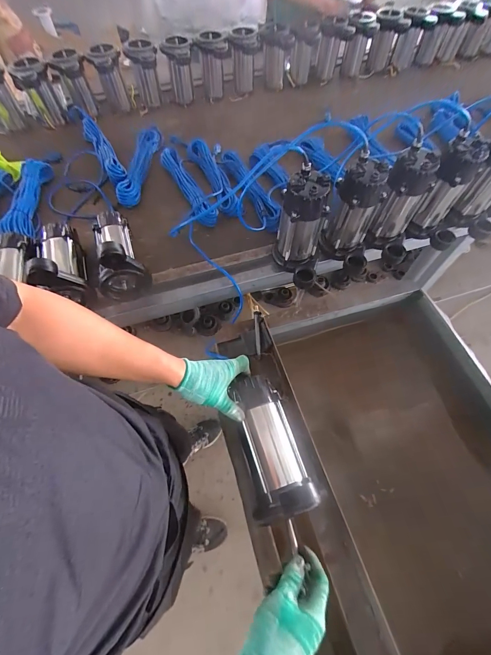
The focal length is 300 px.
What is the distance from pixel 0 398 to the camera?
0.20 m

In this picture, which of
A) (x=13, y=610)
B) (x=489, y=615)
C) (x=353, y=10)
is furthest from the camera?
(x=353, y=10)

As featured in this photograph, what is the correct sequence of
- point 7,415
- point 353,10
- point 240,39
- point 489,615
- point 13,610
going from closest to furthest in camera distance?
point 13,610, point 7,415, point 489,615, point 240,39, point 353,10

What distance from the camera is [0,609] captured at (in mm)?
161

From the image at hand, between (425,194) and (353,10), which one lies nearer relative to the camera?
(425,194)

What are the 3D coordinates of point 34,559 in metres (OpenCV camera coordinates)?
(-0.135, 0.149, 0.189)

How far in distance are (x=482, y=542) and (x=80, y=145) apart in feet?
5.27

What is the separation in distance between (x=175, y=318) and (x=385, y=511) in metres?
1.18

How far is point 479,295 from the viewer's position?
1.56 meters

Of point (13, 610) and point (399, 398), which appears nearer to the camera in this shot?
point (13, 610)

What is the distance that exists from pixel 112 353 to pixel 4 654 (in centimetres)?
30.1

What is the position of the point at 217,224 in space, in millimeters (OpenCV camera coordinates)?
(-81, -297, 851)

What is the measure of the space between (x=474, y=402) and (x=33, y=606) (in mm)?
803

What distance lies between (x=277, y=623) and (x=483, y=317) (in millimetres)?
1731

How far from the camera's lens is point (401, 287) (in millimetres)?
772

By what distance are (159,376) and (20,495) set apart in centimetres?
26.4

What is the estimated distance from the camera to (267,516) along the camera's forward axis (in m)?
0.44

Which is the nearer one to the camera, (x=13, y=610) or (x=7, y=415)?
(x=13, y=610)

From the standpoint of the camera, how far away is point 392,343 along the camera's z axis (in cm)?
73.7

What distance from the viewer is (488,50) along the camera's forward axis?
1.31 metres

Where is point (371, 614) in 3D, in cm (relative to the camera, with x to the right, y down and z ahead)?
(19.0, 43.3, 44.5)

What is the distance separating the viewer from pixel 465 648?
21.73 inches

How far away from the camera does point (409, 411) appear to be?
28.66 inches
